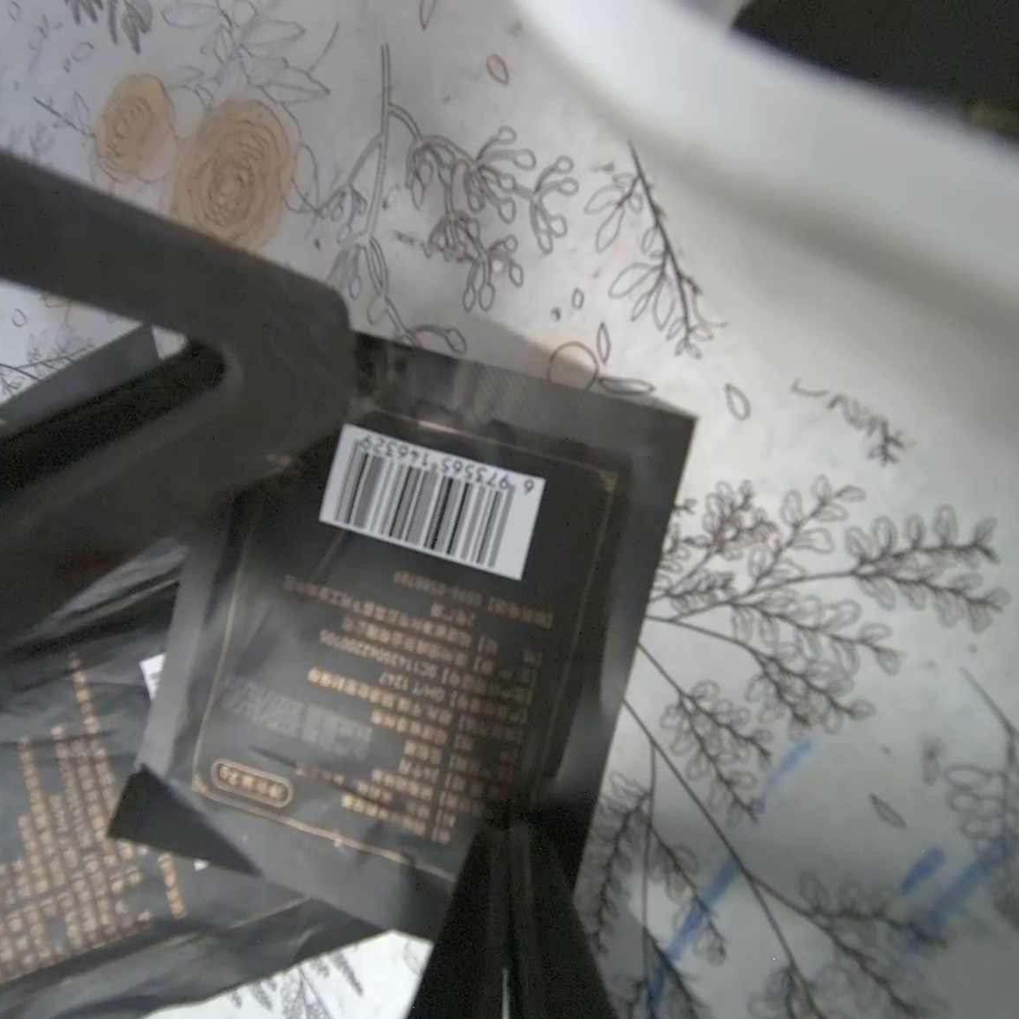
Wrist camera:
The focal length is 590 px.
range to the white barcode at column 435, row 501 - 9.8 cm
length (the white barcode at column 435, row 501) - 3.5 cm
